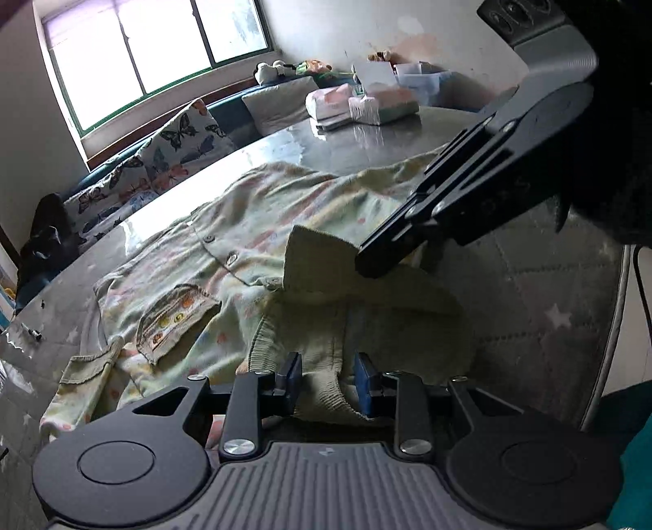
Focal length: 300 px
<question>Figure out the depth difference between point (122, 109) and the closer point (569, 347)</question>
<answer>66.5in</answer>
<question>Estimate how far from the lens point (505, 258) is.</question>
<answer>8.4in</answer>
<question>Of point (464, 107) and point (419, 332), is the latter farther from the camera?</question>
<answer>No</answer>
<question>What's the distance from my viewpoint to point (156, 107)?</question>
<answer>76.5in</answer>
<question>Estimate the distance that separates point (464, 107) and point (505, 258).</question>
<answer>73.2in</answer>
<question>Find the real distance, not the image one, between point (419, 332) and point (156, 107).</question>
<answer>110.5in</answer>
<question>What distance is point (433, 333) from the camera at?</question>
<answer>6.6in</answer>
